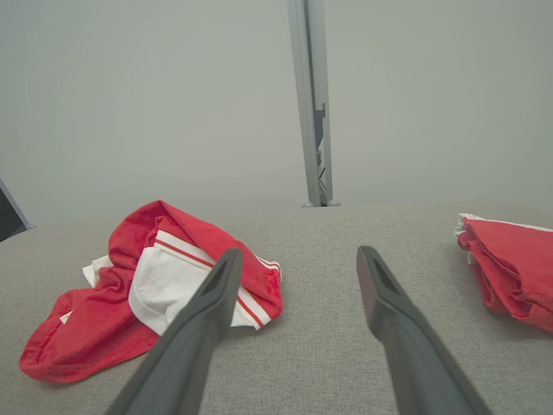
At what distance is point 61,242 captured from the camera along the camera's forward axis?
53.4cm

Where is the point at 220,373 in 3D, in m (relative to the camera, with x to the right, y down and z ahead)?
(-0.050, 0.146, 0.242)

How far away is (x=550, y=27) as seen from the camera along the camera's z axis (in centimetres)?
55.3

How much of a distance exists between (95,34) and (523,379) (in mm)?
979

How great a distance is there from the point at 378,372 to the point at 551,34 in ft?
2.548

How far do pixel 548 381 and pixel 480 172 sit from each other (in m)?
0.648

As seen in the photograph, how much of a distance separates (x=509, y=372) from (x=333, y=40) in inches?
26.55

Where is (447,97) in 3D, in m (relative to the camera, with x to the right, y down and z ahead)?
(0.395, -0.256, 0.651)

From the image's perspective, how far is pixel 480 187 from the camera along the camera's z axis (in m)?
0.726

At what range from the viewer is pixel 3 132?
0.875m

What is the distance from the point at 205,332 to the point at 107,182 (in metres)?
0.975

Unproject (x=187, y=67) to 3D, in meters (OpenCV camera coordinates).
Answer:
(-0.214, -0.334, 0.723)

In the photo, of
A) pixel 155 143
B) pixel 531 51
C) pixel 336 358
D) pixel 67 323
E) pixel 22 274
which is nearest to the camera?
pixel 336 358

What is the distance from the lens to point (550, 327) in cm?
21.1

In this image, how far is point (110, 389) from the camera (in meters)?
0.247

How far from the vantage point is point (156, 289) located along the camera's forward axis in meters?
0.278

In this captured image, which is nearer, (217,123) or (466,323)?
(466,323)

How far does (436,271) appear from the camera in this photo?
31.3 cm

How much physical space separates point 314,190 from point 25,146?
34.14 inches

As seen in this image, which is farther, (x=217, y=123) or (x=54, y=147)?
(x=54, y=147)

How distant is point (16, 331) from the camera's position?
33.0 cm

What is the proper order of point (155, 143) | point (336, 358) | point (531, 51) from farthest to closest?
point (155, 143) > point (531, 51) > point (336, 358)

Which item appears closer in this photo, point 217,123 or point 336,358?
point 336,358
